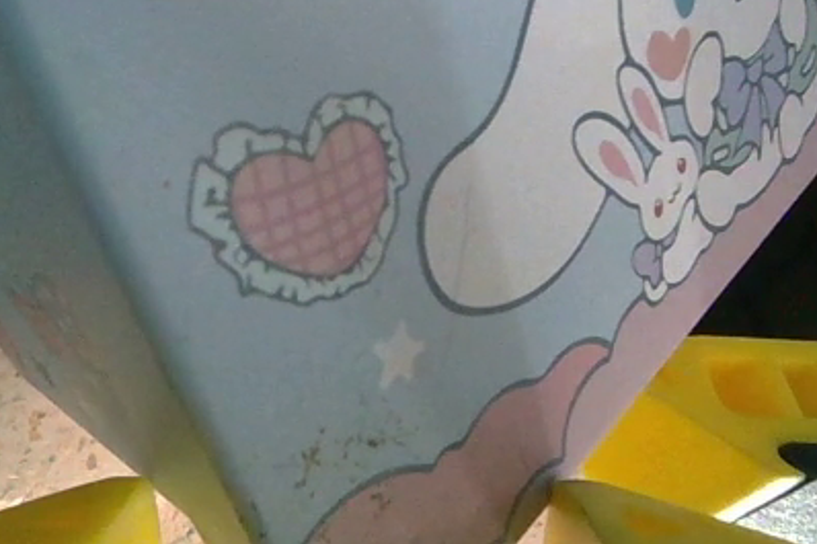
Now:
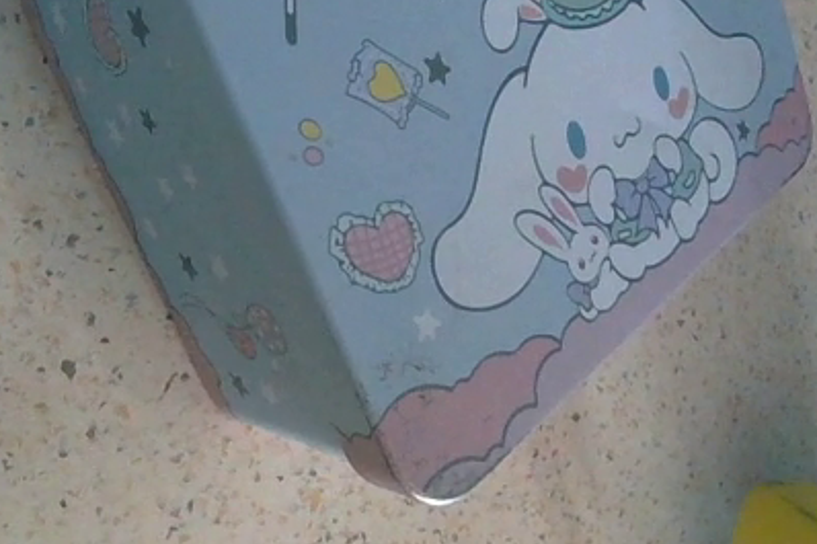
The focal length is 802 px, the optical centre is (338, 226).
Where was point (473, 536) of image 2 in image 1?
hidden
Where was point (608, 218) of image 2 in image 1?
[705, 127]
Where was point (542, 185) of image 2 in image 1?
[624, 66]
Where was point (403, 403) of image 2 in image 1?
[338, 518]
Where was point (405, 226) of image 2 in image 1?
[373, 152]
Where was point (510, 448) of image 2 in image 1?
[515, 539]
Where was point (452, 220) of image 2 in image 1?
[467, 137]
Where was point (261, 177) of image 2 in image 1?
[6, 19]
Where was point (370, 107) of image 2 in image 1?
out of view
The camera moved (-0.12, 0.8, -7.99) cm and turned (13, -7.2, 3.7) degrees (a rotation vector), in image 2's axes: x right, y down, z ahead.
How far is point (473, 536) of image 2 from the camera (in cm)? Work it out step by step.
In image 1: hidden, so can't triangulate
Estimated depth: about 24.7 cm
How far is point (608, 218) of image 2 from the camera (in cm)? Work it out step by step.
In image 1: (705, 127)
Lens distortion: small
Without the rotation = (705, 127) rotated by (-13, 7.2, -3.7) degrees = (831, 281)
Disparity in x = 831 - 608 = 223 px
Pixels from centre = 831 - 338 = 493 px
Depth = (focal length * move right - pixels from centre * move ahead) / disparity = (802 * (-0.12) - 493 * (-7.99)) / 223 = (-96.24 - (-3939.07)) / 223 = 3842.83 / 223 = 17.2 cm
